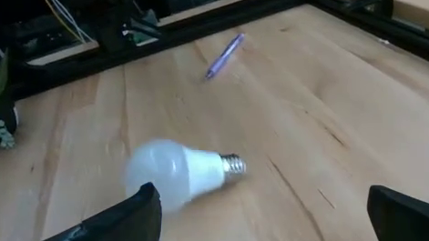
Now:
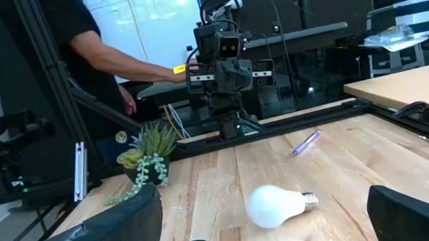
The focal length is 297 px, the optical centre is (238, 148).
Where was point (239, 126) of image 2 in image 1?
[126, 32]
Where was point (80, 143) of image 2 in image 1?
out of view
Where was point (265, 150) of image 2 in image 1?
[168, 70]
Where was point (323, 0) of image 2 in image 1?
out of view
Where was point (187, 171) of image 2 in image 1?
[50, 114]
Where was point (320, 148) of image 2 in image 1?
[245, 64]
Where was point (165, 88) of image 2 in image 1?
out of view
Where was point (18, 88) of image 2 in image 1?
out of view
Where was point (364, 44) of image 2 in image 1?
out of view
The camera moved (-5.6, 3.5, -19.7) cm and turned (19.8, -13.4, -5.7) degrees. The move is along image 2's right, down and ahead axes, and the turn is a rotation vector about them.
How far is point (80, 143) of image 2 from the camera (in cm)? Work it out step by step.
Match in image 1: out of view, so can't triangulate
Depth ≈ 73.6 cm
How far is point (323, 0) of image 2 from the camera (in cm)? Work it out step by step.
Match in image 1: out of view, so can't triangulate
Depth ≈ 176.0 cm
